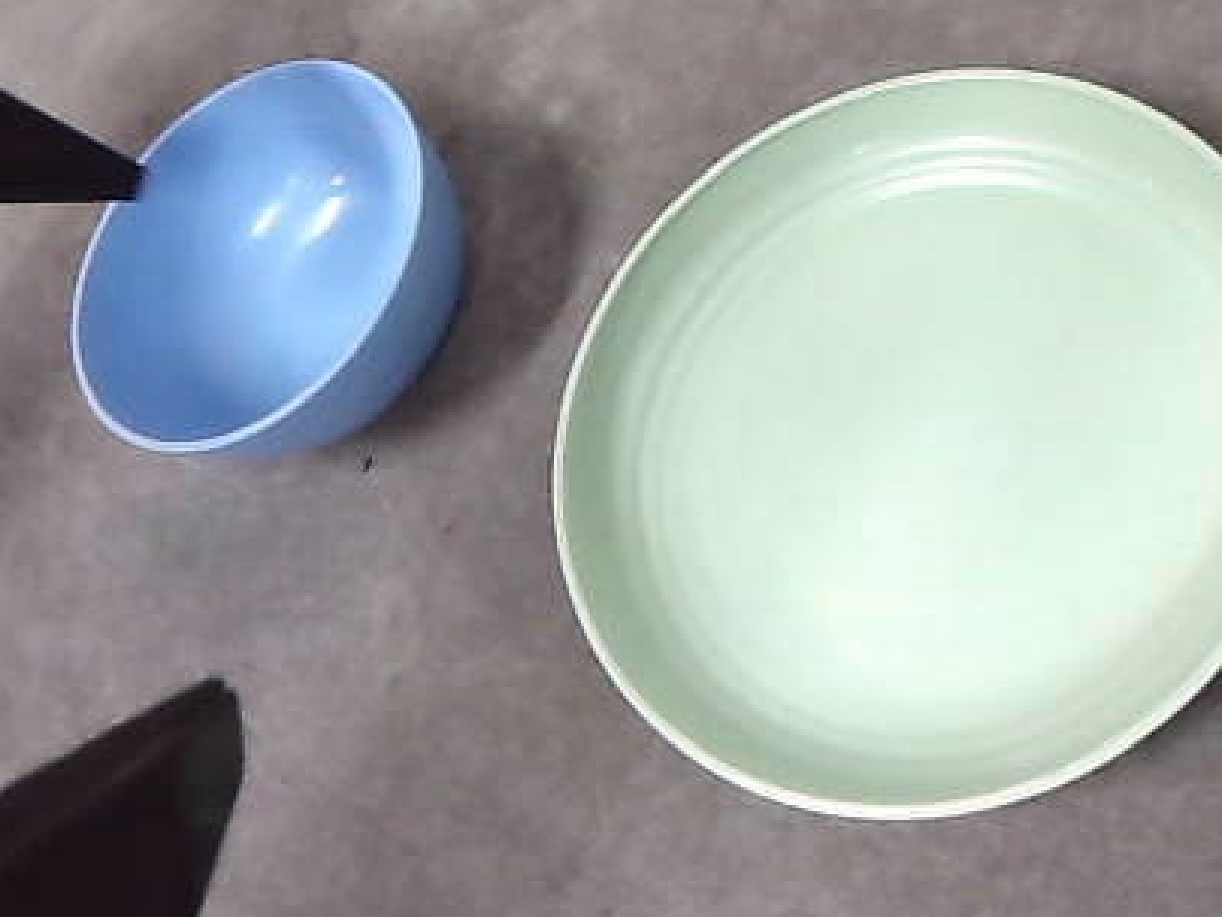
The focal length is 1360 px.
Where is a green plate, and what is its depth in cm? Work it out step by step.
Pixel: (942, 425)
Opposite edges: (656, 726), (1221, 161)
Size in the image = sqrt((1221 - 656)**2 + (726 - 161)**2) = 799 px
True size ~ 19.6 cm
Depth = focal length * true size / size in the image = 1360 * 19.6 / 799 = 33.4 cm
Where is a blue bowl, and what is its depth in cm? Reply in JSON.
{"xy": [270, 292], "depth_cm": 47.9}
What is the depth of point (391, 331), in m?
0.403
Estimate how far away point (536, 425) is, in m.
0.422
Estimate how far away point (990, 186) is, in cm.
38.1
